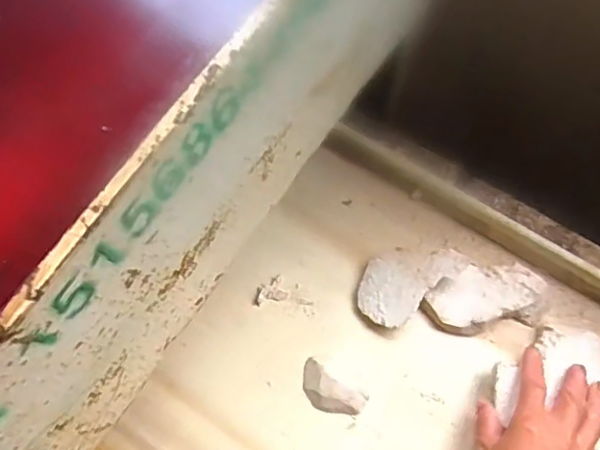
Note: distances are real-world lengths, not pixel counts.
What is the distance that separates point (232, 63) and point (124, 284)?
0.393ft

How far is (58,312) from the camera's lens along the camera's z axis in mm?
225

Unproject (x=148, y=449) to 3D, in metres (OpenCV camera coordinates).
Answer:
(-0.136, 0.201, 0.483)

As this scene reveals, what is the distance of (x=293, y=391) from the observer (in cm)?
49.7

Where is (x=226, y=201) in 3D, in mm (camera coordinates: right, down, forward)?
(-46, -15, 334)

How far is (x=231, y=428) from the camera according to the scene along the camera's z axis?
0.489 meters

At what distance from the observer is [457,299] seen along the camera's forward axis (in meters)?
0.507

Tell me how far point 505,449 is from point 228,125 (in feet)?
1.050

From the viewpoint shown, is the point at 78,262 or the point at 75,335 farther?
the point at 75,335

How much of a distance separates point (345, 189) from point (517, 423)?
0.268 meters

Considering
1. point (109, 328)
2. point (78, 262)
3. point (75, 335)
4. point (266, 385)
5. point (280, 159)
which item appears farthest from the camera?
point (266, 385)

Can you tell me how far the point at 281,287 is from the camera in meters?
0.529

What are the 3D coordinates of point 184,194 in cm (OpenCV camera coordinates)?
(-5.9, -1.5, 27.2)

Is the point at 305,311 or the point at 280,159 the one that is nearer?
the point at 280,159

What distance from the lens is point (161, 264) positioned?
0.297 metres

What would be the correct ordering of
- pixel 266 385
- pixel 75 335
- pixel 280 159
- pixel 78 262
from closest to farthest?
pixel 78 262
pixel 75 335
pixel 280 159
pixel 266 385

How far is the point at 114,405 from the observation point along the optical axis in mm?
363

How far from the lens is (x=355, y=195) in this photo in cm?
56.1

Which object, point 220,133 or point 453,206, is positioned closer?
point 220,133

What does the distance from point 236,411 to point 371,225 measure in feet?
0.731

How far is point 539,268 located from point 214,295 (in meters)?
0.317

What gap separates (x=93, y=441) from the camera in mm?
363

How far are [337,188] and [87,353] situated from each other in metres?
0.337
